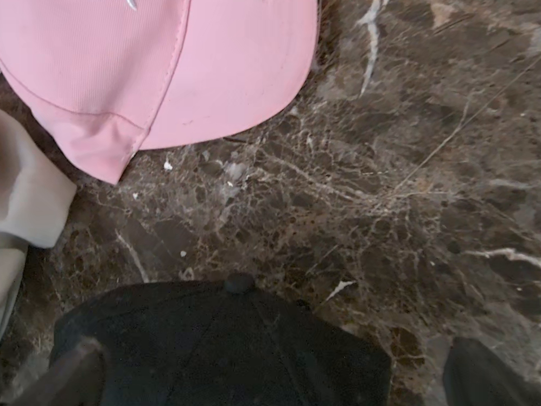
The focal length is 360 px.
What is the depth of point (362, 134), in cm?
21.4
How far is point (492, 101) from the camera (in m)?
0.194
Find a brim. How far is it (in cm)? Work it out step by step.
Pixel: (244, 60)
Endpoints: (188, 11), (317, 35)
Size in the image = sqrt((317 - 188)^2 + (35 - 11)^2) = 131 px
Physical size: about 7.8 cm
Depth = focal length * physical size / size in the image = 360 * 7.8 / 131 = 21.4 cm
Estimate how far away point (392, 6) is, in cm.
22.3
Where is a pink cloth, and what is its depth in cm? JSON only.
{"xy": [154, 24], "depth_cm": 21.1}
